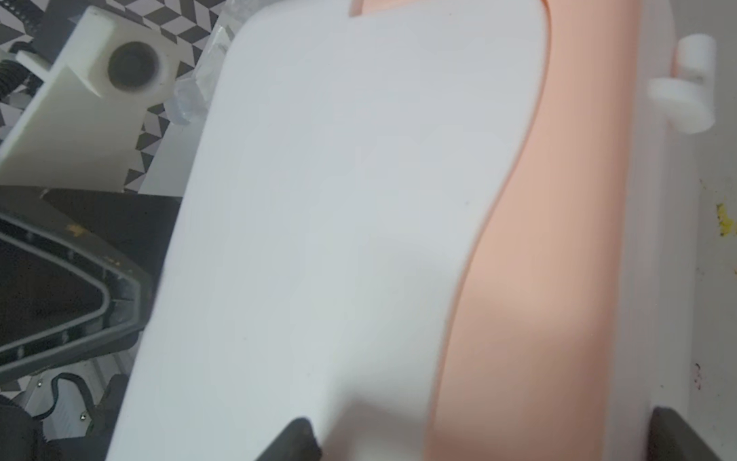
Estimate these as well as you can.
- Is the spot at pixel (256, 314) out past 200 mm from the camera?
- no
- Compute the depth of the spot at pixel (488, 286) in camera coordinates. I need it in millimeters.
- approx. 83 mm
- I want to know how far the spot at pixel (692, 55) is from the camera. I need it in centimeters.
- approx. 8.0 cm
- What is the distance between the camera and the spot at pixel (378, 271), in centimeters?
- approx. 10.0 cm
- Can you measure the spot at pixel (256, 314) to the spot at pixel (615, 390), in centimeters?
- approx. 8.8 cm
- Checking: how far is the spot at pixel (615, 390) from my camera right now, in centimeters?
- approx. 7.1 cm
